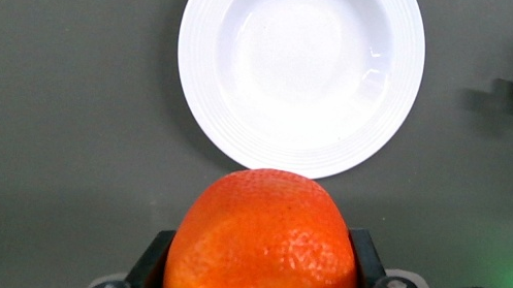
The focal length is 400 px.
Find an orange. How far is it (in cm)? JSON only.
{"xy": [260, 263], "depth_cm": 11.4}
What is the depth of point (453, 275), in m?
0.472
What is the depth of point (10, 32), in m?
0.314
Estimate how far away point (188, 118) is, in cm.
36.2
